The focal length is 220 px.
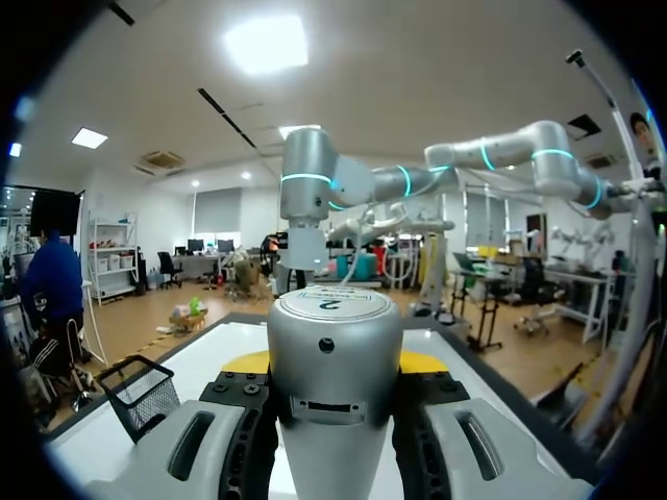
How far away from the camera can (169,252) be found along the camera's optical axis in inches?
168.35

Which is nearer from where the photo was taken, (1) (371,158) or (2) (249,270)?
(2) (249,270)

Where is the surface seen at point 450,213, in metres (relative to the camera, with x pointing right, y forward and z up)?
(2.546, 4.511, 1.026)

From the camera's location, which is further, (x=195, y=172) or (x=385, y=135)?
(x=195, y=172)

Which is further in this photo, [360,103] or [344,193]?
[360,103]

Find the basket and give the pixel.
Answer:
(141, 397)

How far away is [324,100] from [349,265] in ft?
6.420

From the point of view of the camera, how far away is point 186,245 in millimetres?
4825

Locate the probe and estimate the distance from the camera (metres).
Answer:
(334, 385), 0.064 metres

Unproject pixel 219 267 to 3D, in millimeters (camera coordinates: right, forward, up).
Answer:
(-2795, 4631, -216)

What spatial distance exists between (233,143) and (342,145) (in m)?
1.804

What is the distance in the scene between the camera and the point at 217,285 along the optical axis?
4521 millimetres

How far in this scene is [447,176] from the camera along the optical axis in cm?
59.2

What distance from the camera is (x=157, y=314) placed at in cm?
233.8

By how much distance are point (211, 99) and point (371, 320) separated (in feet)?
9.112

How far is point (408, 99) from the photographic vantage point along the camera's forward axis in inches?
76.91

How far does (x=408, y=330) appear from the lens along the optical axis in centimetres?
55.2

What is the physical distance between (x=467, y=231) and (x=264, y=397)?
5161 millimetres

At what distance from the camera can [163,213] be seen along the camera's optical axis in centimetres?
398.9
